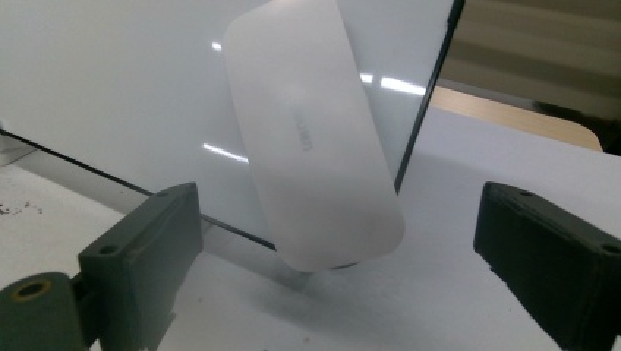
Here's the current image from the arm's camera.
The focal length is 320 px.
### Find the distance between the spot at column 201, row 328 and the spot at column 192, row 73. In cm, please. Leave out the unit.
14.2

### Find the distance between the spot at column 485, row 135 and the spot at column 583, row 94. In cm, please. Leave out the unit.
136.8

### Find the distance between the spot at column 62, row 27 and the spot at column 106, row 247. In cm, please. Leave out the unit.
21.7

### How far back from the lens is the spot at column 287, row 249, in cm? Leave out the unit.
15.4

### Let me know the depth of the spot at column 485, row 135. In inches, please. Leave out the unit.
12.6

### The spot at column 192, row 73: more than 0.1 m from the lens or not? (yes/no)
Yes.

